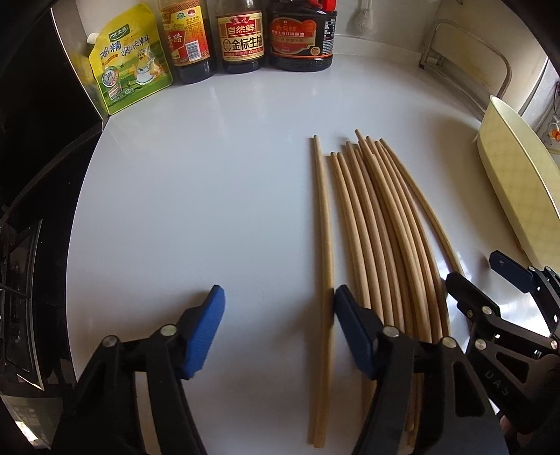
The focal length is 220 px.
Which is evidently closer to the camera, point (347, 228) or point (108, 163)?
point (347, 228)

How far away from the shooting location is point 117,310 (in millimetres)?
118

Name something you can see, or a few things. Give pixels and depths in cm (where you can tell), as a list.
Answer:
- yellow seasoning pouch (130, 70)
- white counter (193, 210): 15.0 cm

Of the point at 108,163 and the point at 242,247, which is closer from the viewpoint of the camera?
the point at 242,247

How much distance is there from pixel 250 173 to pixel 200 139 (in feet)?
0.234

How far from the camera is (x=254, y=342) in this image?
4.46 inches

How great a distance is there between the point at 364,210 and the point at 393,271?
0.156 feet

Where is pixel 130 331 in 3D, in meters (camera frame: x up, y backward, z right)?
(-0.068, -0.113, -0.105)

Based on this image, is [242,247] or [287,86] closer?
[242,247]

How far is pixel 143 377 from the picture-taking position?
0.100 m

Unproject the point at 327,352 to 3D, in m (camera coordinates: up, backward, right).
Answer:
(-0.068, -0.108, 0.028)

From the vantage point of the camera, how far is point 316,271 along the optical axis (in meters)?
0.130

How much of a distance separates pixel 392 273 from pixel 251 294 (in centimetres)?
9.0

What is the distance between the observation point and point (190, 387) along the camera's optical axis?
0.100 metres

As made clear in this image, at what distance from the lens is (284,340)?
0.373 feet

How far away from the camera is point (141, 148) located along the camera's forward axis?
0.185 m

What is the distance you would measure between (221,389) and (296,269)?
0.295 feet

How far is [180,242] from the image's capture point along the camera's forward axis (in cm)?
14.0
